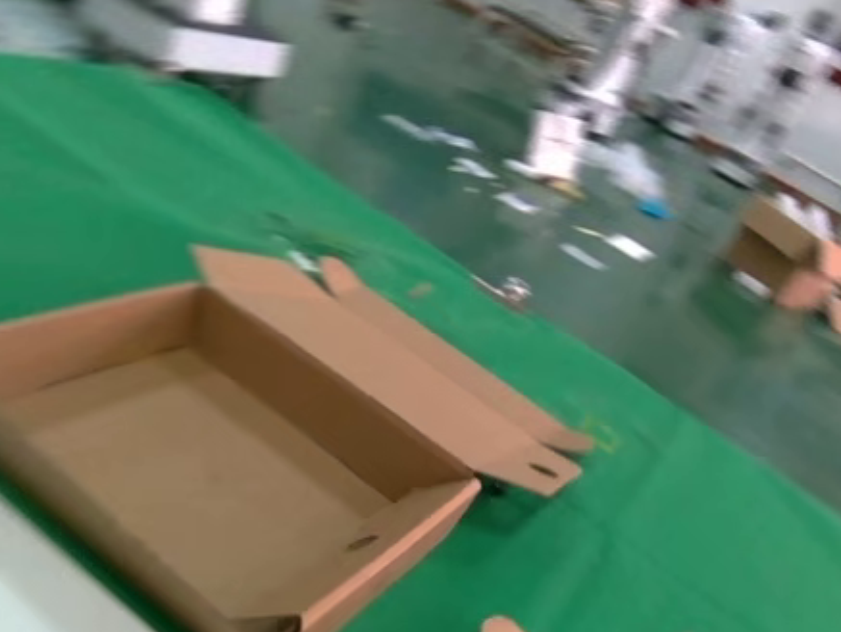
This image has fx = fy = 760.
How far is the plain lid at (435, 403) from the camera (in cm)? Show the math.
Real size ≈ 31.7 cm
Edges: (215, 248), (556, 489)
Size in the image = √((556 - 215)² + (489 - 248)²) = 418 px
Depth = focal length × real size / size in the image = 760 × 31.7 / 418 = 57.6 cm
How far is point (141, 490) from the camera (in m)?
0.422
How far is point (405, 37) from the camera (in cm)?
515.5
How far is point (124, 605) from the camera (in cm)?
35.5
